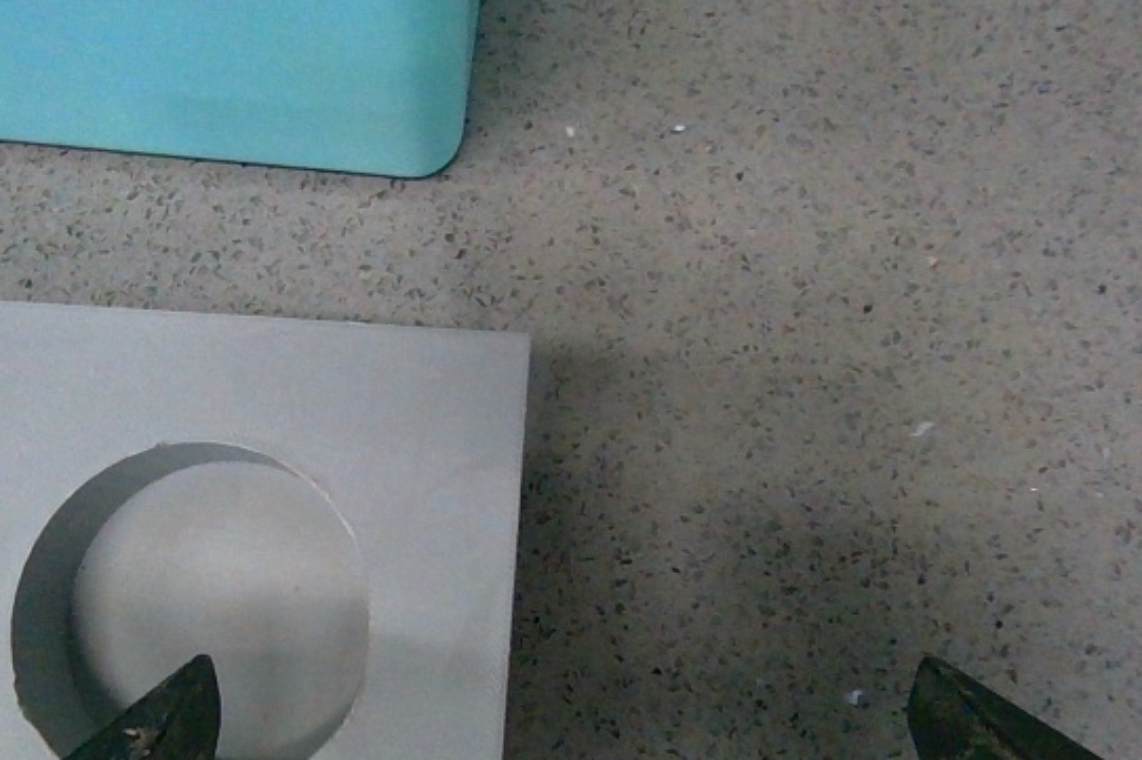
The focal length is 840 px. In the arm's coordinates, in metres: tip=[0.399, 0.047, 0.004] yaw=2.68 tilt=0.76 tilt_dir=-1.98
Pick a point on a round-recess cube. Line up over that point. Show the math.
Round-recess cube: at (268, 586)
Spot straight below the gripper: (531, 681)
Error right in the image ≈ -0.040 m
Error up in the image ≈ 0.013 m
Image right, in the arm's axes = (cos(yaw), sin(yaw)) = (cos(2.68), sin(2.68)) = (-0.895, 0.445)
Image up, in the arm's axes = (-sin(yaw), cos(yaw)) = (-0.445, -0.895)
Move = error right · image right + error up · image up = -0.040 · (-0.895, 0.445) + 0.013 · (-0.445, -0.895) = (0.030, -0.029) m
Target = tip + move = (0.399, 0.047) + (0.030, -0.029) = (0.429, 0.018) m
Distance to move = √(0.030² + (-0.029)²) = 0.042 m
Already lined up (within 0.02 m)? 0.042 ≥ 0.02, so no
